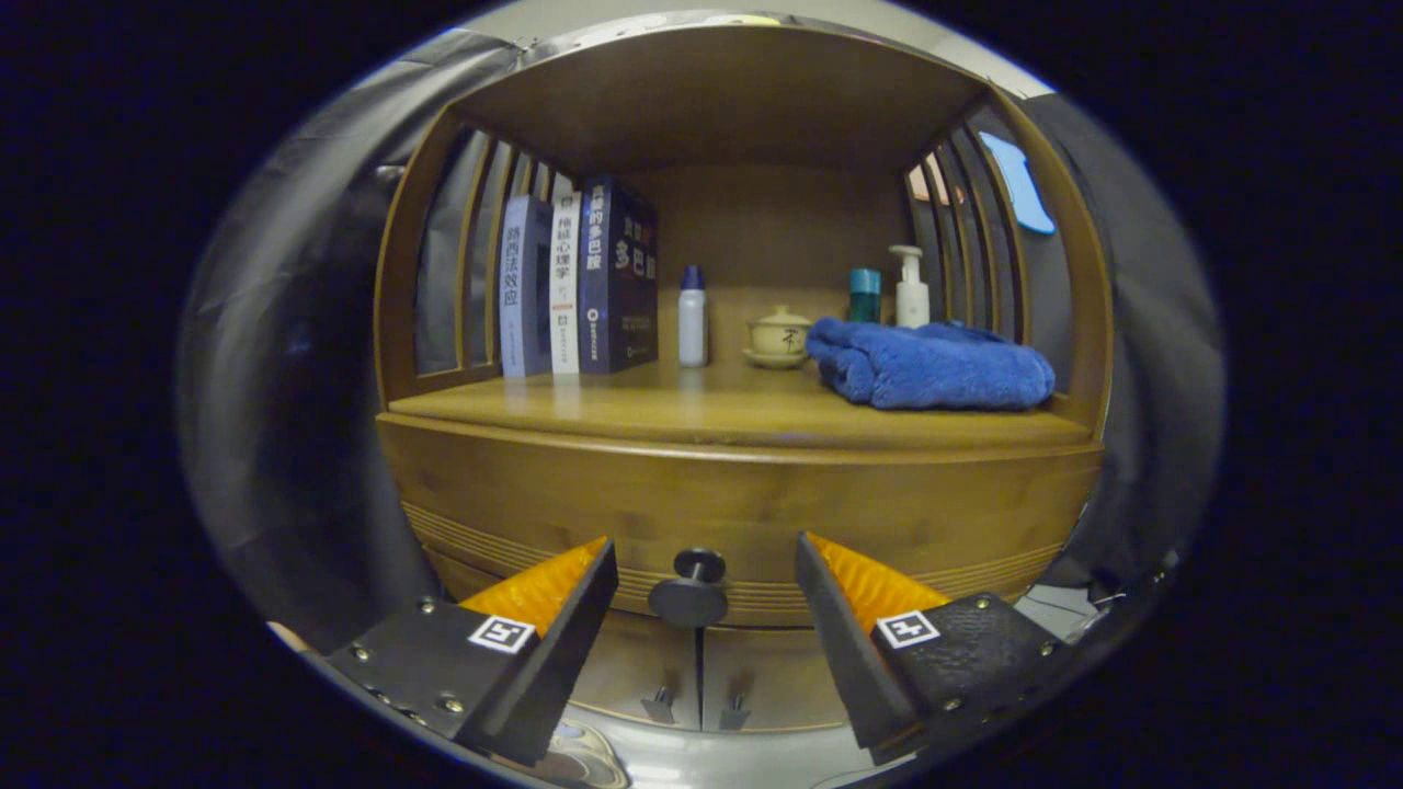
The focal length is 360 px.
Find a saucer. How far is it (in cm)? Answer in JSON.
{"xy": [767, 359], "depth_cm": 38.5}
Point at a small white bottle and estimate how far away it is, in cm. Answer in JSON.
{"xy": [694, 288], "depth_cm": 39.9}
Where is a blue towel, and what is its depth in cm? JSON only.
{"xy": [943, 365], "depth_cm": 18.4}
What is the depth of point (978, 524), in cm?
14.9
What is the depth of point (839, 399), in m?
0.235
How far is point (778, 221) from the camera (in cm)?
44.3
